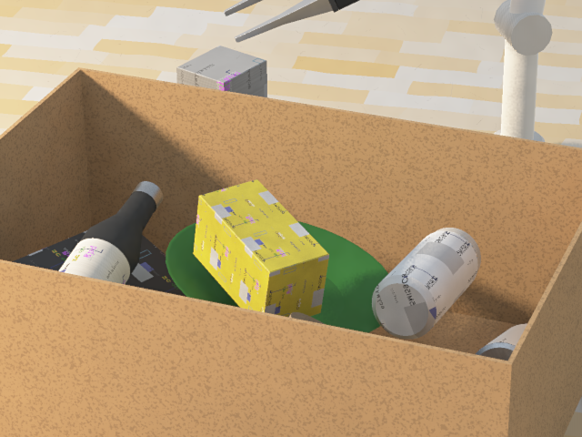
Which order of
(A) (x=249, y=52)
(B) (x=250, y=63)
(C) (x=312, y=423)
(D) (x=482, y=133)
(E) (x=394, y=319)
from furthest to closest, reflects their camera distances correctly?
(A) (x=249, y=52) → (B) (x=250, y=63) → (D) (x=482, y=133) → (E) (x=394, y=319) → (C) (x=312, y=423)

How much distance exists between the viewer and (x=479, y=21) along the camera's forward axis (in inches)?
107.76

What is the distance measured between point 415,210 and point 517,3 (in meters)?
0.360

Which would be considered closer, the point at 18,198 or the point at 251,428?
the point at 251,428

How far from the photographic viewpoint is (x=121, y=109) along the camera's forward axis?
208.8 centimetres

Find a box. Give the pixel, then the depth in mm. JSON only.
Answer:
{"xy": [259, 251], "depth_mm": 1760}

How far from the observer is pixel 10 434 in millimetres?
1819

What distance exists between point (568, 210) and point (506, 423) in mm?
398

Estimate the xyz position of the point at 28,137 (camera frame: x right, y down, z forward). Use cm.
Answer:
(-27.3, -8.4, 199.7)

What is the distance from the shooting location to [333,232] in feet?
6.757

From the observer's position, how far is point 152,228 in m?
2.148

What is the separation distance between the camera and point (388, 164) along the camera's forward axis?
1994 millimetres

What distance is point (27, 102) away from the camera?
2.521 m

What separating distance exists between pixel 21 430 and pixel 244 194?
30.7 cm

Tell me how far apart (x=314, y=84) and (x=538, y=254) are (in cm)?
66.1

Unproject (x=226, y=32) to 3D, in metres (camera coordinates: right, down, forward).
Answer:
(-0.091, -0.263, 2.714)

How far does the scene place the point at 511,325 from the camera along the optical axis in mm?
2026

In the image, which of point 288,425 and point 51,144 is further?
point 51,144
